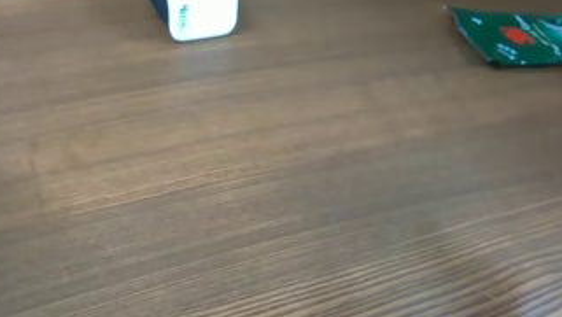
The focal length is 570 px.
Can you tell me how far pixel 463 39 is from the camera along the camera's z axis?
0.80m

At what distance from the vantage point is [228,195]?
51.1cm

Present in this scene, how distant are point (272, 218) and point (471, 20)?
483 millimetres

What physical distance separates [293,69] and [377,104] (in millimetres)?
106

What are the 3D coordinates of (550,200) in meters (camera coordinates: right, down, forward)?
(0.264, 0.043, 0.584)

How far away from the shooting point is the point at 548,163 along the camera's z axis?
0.63 meters

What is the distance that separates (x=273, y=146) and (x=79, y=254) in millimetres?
223

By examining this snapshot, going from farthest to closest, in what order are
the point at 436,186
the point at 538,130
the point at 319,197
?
the point at 538,130
the point at 436,186
the point at 319,197

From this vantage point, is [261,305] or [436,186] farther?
[436,186]

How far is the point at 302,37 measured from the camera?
731 millimetres

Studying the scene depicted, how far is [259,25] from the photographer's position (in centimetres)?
73.6

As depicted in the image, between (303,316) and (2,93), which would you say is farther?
(2,93)

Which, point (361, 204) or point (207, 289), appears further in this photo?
point (361, 204)

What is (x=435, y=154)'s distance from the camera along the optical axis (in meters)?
0.61

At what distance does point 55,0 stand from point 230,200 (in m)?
0.39

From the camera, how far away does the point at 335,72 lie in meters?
0.69

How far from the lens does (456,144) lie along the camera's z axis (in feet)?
2.05

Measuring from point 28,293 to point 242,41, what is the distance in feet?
1.35

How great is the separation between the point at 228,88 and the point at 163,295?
10.86 inches

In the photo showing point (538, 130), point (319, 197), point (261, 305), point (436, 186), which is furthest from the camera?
point (538, 130)

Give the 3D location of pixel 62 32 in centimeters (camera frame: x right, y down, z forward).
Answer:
(-25.7, -14.7, 65.3)

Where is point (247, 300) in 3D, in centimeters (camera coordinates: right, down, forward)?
(-2.6, 11.0, 43.3)

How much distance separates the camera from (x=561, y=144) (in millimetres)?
658
